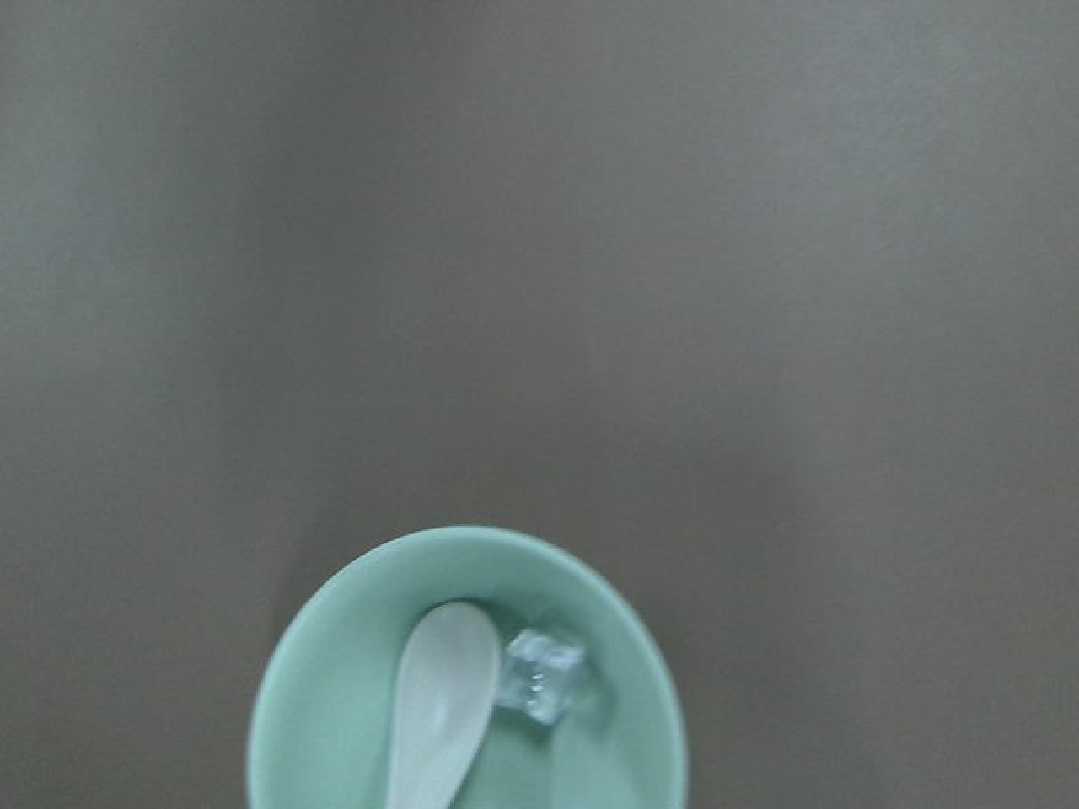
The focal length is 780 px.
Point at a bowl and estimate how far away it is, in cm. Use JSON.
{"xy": [321, 720], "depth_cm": 26.1}
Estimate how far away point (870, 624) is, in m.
0.27
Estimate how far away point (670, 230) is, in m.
0.31
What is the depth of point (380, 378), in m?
0.32
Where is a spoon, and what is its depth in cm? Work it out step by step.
Pixel: (450, 658)
Edge pixels: (394, 702), (490, 711)
Span in pixels = √((490 − 394)² + (711 − 702)²) = 96 px
Physical span ≈ 3.5 cm
Distance from the camera = focal length × physical span ÷ span in pixels = 780 × 3.5 ÷ 96 = 28.4 cm
